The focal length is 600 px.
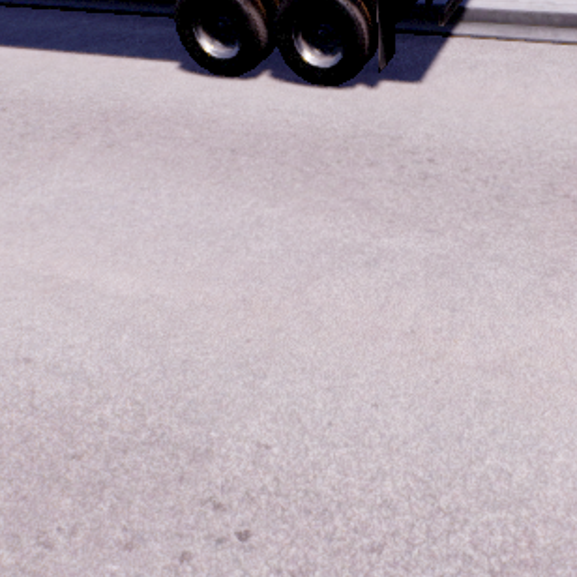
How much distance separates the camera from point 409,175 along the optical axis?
5313 mm

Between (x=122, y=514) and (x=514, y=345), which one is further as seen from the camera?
(x=514, y=345)

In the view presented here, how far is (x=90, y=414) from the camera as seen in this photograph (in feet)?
12.4

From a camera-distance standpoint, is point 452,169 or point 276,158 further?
point 276,158

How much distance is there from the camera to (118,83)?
25.3 ft

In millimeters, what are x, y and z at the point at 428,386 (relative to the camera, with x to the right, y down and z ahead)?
(852, 591, 3509)

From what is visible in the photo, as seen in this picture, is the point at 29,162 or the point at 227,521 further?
the point at 29,162

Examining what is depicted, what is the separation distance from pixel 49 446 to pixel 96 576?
90cm

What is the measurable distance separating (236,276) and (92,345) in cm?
107

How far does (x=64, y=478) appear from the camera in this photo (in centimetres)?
348

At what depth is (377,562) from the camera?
2795 millimetres

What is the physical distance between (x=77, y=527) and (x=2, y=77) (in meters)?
6.79

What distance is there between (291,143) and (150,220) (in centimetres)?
163

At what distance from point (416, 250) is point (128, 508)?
8.52 feet

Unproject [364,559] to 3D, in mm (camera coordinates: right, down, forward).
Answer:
(375, 1283, 2821)

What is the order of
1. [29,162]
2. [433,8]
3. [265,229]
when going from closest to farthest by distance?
[265,229]
[29,162]
[433,8]

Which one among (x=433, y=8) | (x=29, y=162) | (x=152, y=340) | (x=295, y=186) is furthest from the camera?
(x=433, y=8)

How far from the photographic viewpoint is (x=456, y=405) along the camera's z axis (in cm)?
337

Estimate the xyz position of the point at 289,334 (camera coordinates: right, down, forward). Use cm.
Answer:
(3, 30, 403)

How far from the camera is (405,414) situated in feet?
11.1

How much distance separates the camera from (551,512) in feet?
9.18

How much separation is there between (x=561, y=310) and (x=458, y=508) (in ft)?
5.35

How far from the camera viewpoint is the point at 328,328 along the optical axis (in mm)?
4011
